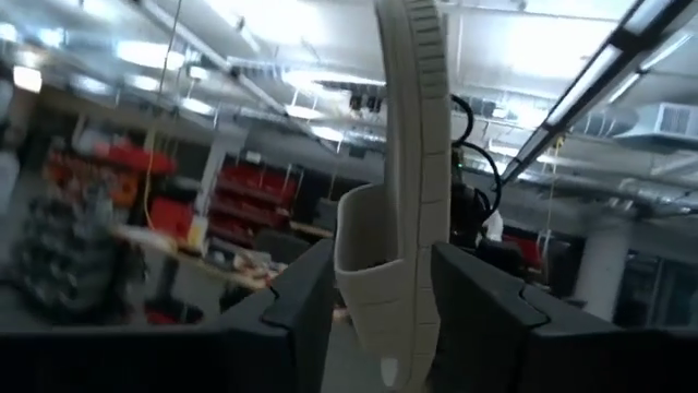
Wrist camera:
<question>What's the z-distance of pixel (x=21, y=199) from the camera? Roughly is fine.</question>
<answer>Maybe 275 centimetres.</answer>
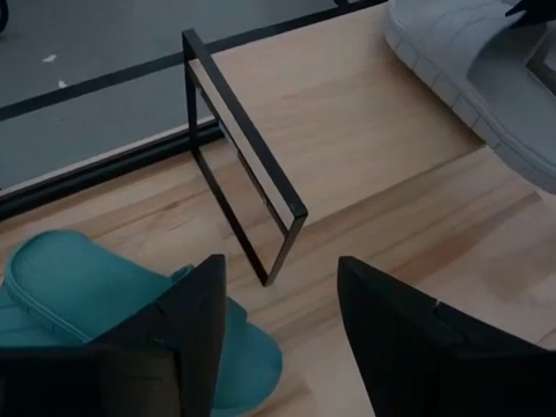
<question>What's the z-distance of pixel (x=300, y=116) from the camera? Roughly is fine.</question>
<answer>Maybe 35 centimetres.</answer>
